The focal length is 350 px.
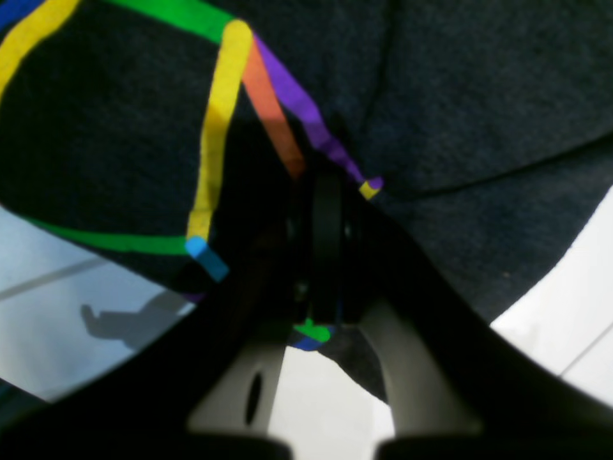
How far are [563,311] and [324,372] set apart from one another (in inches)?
3.47

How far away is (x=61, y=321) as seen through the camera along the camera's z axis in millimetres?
140

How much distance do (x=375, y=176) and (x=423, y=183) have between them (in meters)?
0.014

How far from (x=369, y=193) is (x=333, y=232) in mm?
23

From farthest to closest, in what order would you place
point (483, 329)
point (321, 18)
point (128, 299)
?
point (128, 299)
point (321, 18)
point (483, 329)

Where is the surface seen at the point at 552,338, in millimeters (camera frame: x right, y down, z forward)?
(87, 38, 117)

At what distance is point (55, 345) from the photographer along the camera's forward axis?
0.145 metres

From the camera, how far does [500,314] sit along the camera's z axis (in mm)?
115

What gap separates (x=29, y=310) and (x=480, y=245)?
16.3cm

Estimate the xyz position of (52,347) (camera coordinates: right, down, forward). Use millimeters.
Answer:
(-100, 47, 145)

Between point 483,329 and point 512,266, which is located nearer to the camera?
point 483,329

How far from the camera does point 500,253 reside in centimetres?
10.1

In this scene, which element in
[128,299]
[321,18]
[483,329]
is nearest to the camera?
[483,329]

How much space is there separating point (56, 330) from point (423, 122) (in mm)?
153

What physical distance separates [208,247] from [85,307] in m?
0.058

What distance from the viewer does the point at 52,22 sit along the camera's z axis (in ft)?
0.320

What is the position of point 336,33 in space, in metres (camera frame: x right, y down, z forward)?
(0.008, -0.049, 0.087)

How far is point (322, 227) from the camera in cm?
8.7

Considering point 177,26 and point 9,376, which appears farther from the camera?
point 9,376

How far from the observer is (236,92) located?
0.097 m

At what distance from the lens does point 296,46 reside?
9.0 cm

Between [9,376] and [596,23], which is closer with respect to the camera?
[596,23]

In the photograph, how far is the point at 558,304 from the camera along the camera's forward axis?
111mm
